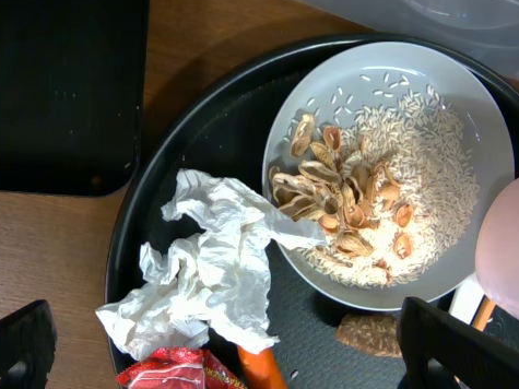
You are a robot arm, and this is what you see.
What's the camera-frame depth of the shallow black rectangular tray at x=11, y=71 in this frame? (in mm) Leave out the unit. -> 237
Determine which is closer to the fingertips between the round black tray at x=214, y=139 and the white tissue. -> white tissue
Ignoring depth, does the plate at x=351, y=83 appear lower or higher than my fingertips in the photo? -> Higher.
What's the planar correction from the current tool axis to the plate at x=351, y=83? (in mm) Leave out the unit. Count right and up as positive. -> 89, 30
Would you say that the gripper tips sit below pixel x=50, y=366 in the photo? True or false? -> False.
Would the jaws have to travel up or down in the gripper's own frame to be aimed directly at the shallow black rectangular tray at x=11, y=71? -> up
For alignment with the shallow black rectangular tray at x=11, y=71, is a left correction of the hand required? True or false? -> True.
